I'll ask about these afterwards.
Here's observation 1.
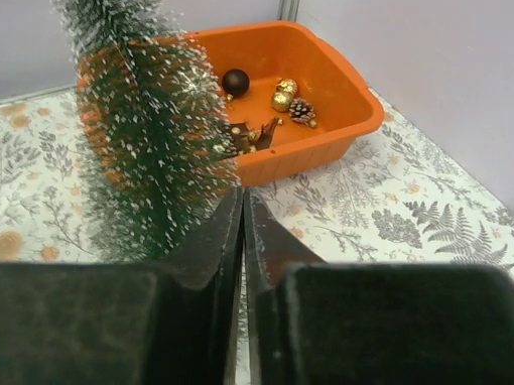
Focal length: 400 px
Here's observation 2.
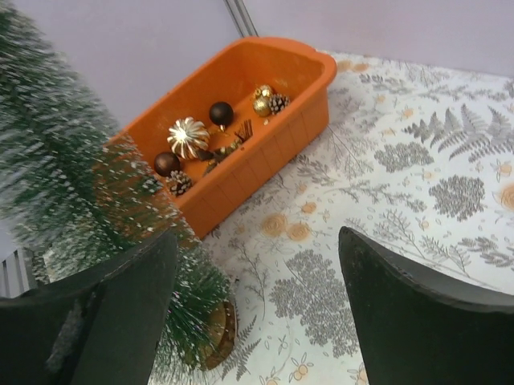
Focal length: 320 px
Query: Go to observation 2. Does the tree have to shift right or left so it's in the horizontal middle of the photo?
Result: right
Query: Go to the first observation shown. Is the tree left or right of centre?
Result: left
